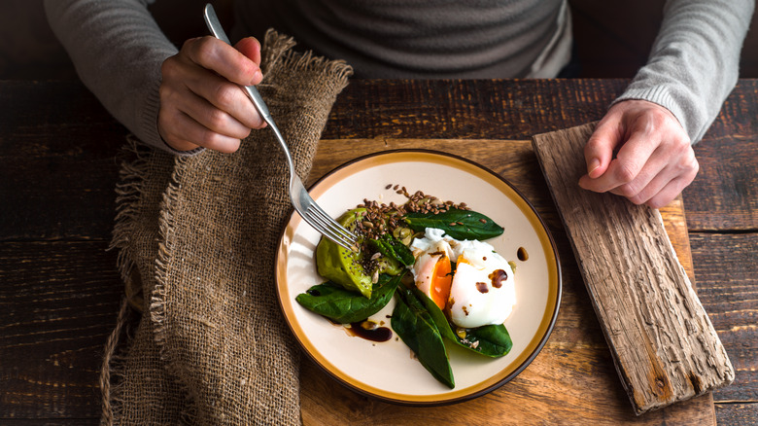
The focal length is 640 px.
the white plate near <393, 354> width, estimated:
9.1 inches.
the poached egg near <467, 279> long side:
3.8 inches.
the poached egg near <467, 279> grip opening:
2.6 inches.
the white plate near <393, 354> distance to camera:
20.3 inches.
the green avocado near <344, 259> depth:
20.5 inches.
